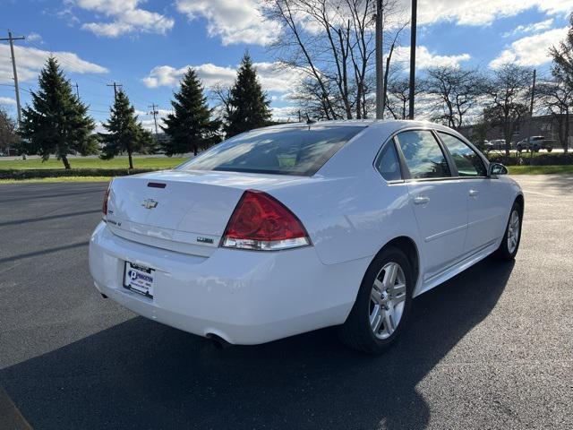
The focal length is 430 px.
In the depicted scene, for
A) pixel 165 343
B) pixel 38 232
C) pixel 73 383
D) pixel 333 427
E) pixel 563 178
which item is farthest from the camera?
pixel 563 178

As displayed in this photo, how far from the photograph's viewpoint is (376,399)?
2.43 meters

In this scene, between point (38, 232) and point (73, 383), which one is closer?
point (73, 383)

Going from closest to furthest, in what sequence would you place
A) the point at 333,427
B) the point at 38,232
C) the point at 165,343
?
the point at 333,427 < the point at 165,343 < the point at 38,232

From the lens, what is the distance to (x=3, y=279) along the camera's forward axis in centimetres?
480

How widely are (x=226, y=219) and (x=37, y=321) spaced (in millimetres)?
2336

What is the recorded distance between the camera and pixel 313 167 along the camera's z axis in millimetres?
2781

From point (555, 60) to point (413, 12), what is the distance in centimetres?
2452

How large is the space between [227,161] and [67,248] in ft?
13.6

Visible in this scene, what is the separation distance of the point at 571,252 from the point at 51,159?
6654cm

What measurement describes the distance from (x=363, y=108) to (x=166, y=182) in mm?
24901

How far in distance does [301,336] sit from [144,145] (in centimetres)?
4264

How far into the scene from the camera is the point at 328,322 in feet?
8.35

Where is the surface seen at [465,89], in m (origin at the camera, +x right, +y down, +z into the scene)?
(15.60, -10.99, 37.94)

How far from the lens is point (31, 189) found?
16656 mm

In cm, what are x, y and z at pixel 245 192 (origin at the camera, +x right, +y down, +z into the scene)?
(-22, -12, 236)

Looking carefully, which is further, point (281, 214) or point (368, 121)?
point (368, 121)

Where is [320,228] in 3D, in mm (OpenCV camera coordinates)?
(190, 77, 2395)

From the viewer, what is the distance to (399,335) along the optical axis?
315cm

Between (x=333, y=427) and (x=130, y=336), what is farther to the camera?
(x=130, y=336)

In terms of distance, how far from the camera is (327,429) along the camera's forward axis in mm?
2186

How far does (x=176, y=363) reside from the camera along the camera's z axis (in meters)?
2.89

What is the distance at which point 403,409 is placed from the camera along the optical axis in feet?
7.68
